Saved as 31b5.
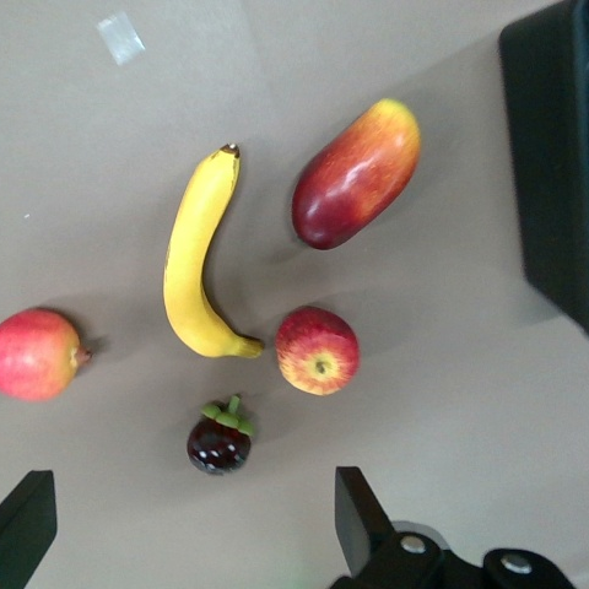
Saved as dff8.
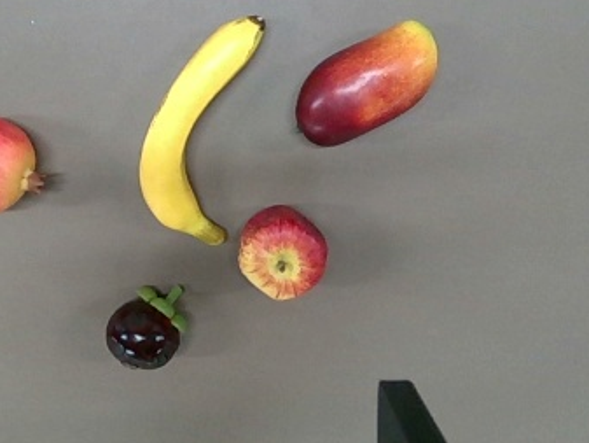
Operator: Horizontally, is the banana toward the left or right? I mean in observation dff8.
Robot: left
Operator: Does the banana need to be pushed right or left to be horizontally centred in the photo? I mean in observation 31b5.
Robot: right
